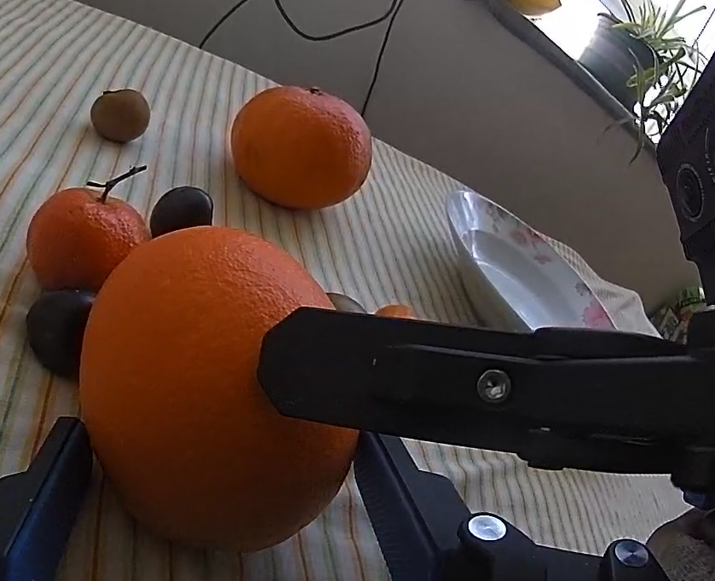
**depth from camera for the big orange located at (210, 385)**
8.9 cm.

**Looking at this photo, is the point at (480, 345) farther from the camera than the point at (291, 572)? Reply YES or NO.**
NO.

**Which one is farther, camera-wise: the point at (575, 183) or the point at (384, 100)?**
The point at (575, 183).

